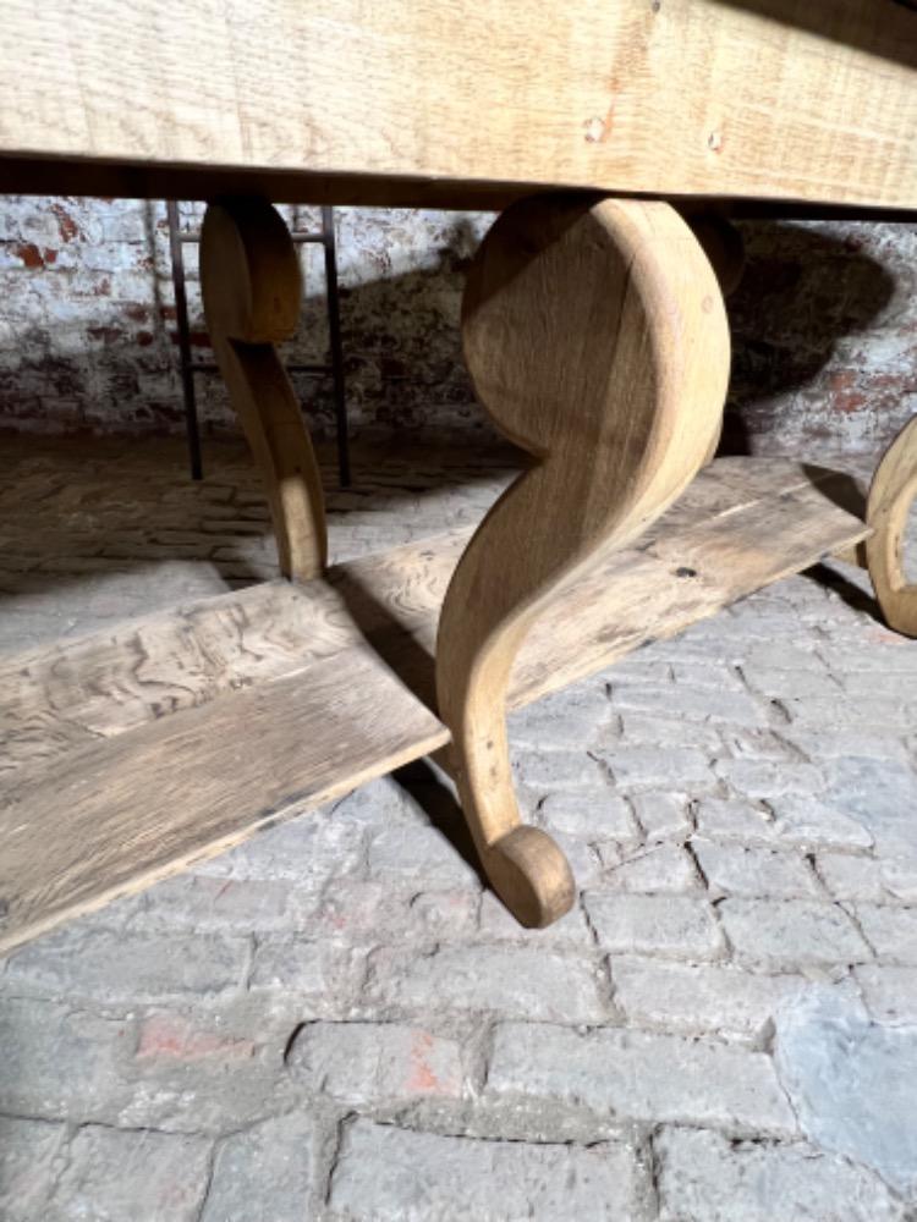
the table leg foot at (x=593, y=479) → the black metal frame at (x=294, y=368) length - 1.4 m
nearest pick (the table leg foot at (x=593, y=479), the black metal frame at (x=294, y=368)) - the table leg foot
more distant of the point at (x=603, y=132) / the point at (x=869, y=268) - the point at (x=869, y=268)
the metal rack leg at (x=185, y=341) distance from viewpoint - 2.2 m
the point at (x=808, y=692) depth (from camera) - 1.4 m
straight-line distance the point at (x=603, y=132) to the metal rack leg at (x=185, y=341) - 1.5 m
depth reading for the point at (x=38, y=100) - 0.7 m
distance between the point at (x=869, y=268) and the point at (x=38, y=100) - 2.0 m
